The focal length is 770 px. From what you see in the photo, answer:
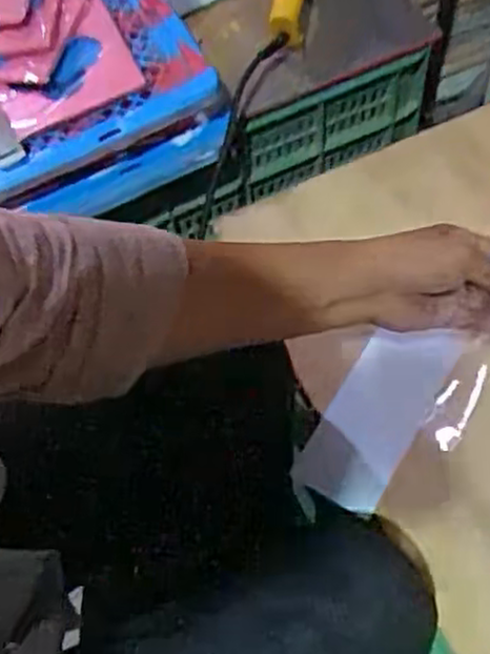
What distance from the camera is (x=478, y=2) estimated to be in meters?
1.103

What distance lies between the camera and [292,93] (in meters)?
0.832

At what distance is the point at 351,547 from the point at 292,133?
0.487 metres

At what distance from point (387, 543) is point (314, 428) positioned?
0.103 metres

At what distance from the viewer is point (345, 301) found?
49.3cm

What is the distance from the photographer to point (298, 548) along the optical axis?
0.585m

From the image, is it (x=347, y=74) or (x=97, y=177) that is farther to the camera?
(x=347, y=74)

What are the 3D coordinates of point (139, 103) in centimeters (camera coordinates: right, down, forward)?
(-10.1, -21.4, 72.3)

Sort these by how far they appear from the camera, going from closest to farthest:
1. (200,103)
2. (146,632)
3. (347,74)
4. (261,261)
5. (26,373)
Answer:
1. (26,373)
2. (261,261)
3. (146,632)
4. (200,103)
5. (347,74)

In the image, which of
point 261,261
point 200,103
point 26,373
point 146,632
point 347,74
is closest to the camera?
point 26,373

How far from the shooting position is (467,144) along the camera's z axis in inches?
29.89

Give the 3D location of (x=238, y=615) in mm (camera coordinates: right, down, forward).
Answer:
(-4, 200, 551)

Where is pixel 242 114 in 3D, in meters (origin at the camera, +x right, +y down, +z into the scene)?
(-0.003, -0.234, 0.829)

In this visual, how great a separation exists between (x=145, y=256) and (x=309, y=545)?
0.282m

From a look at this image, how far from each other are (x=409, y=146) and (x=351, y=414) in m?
0.308

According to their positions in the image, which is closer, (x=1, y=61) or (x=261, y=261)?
(x=261, y=261)

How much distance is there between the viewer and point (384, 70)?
852 mm

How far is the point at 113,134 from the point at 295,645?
1.513ft

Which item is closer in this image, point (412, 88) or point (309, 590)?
point (309, 590)

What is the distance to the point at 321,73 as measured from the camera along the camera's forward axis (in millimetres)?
829

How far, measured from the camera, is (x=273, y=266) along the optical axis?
469 millimetres

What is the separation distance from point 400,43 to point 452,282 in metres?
0.443

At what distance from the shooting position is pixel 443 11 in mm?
1033
